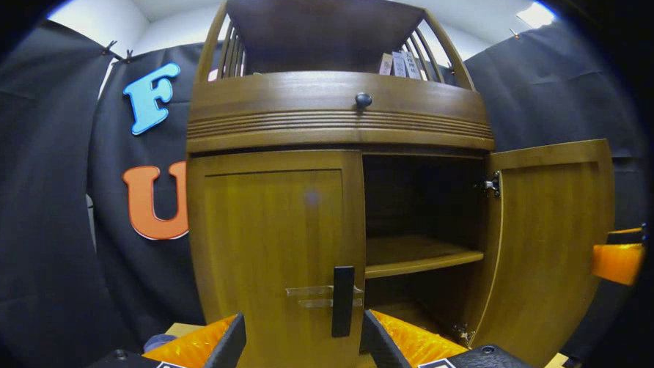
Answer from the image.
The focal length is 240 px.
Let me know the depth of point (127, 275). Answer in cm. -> 57 cm
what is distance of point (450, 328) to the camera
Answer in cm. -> 42 cm
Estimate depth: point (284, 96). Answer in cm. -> 34 cm
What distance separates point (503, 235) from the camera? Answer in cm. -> 34 cm
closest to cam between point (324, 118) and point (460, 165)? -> point (324, 118)
